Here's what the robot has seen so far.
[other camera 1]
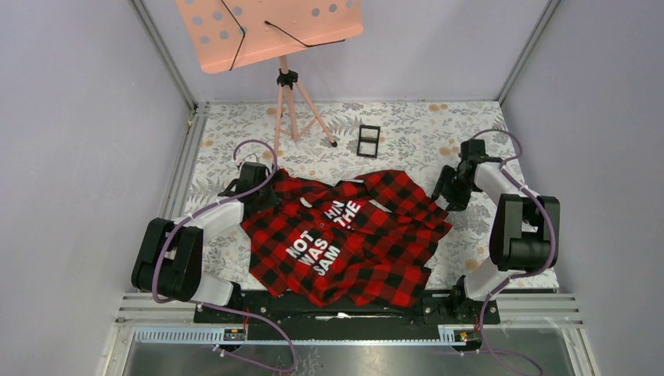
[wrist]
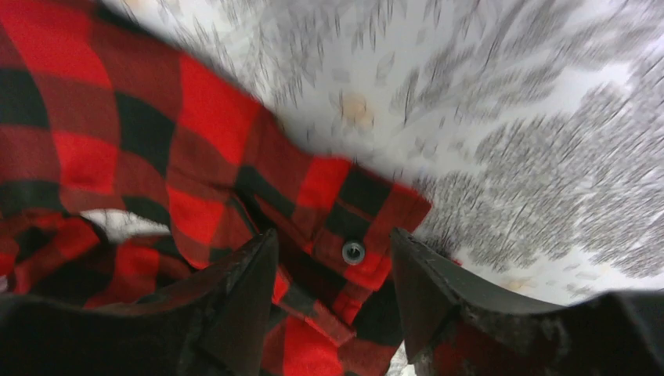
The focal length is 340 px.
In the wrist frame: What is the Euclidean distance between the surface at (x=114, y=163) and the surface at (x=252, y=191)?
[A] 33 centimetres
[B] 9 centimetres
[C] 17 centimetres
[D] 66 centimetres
[B]
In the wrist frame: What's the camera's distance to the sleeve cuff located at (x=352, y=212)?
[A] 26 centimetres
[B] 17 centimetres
[B]
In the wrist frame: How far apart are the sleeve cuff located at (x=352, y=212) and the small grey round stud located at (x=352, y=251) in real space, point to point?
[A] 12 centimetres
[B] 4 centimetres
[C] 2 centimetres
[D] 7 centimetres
[C]
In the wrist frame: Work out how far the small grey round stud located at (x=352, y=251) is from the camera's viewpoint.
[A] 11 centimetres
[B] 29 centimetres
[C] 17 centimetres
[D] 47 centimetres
[C]
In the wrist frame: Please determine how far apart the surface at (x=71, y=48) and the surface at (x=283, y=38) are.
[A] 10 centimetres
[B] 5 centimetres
[A]
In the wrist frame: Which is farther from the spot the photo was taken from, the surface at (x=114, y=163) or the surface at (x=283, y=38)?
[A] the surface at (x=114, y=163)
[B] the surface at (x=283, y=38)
[A]
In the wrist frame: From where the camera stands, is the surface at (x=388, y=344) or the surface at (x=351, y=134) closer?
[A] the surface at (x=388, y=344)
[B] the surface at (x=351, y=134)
[B]
